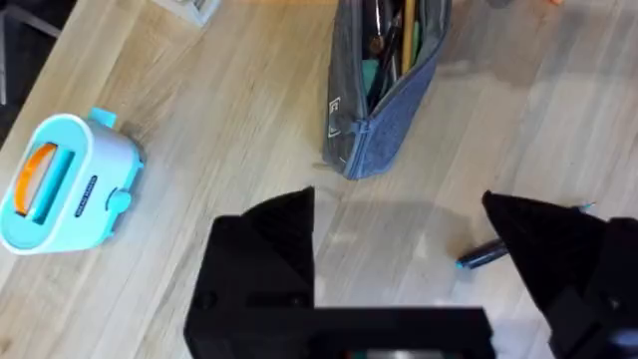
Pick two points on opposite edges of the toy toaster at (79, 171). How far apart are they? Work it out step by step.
Actual size ~ 14.5 cm
Endpoints: (42, 252), (107, 112)
Size in pixels = sqrt((107 - 42)**2 + (252 - 112)**2) = 154 px
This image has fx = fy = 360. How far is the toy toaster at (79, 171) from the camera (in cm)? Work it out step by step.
Distance = focal length * actual size / size in pixels = 360 * 14.5 / 154 = 33.9 cm
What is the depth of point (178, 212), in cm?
41.4
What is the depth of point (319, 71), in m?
0.416
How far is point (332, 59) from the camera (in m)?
0.364
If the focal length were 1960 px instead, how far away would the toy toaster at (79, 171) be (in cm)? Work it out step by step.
Distance = focal length * actual size / size in pixels = 1960 * 14.5 / 154 = 184.5 cm
